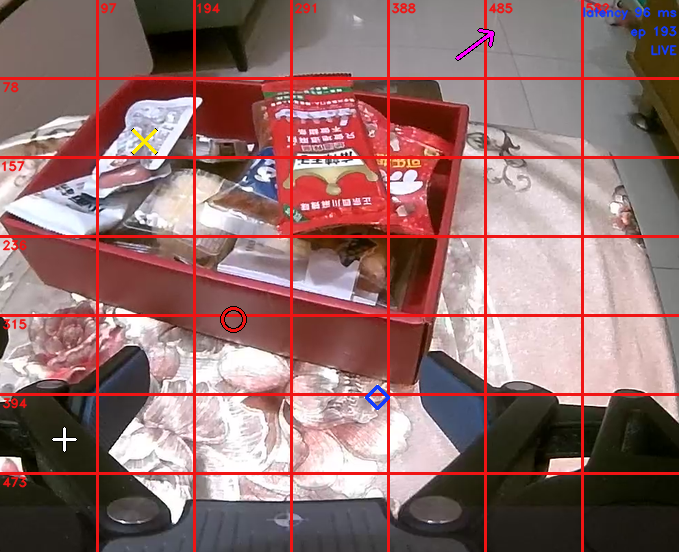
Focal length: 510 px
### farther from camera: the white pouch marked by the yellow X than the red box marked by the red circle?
Yes

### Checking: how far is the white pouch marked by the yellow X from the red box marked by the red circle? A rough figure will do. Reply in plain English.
Best guess: 143 mm.

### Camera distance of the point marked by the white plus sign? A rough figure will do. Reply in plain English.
I'd say 69 mm.

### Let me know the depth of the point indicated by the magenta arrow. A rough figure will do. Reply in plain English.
It's 1053 mm away.

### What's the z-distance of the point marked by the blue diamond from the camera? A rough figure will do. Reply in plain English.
280 mm, roughly.

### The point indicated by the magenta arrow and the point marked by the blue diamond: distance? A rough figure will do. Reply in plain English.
Somewhere around 1050 mm.

